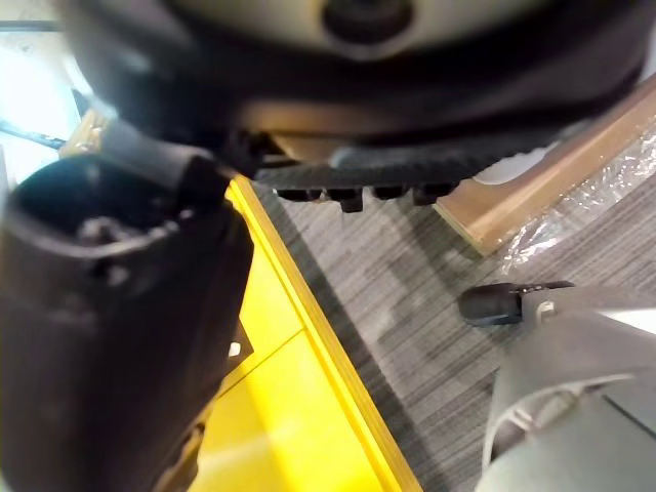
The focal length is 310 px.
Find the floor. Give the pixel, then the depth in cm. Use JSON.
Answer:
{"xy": [409, 309], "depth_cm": 67.1}

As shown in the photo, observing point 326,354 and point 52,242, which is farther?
point 326,354

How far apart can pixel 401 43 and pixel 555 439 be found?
14.5 cm

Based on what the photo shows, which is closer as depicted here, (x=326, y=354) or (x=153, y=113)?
(x=153, y=113)

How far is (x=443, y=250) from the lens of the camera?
65.8 cm

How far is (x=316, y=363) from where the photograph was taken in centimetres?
49.6

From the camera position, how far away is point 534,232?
1.931 ft

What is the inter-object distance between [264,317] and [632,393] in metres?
0.49

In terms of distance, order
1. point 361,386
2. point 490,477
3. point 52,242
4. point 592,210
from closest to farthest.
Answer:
point 52,242
point 490,477
point 361,386
point 592,210

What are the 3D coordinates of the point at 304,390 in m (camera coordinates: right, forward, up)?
(-0.045, 0.501, -0.222)

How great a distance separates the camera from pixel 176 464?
0.247 ft

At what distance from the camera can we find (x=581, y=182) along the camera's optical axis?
0.56m

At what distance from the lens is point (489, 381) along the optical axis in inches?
23.05

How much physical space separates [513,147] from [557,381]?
0.12m

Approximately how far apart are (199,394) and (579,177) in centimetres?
52.9

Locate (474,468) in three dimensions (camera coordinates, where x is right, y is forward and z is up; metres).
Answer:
(0.259, 0.575, -0.401)

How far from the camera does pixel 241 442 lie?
53.8 cm

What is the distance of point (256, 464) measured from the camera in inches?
20.45
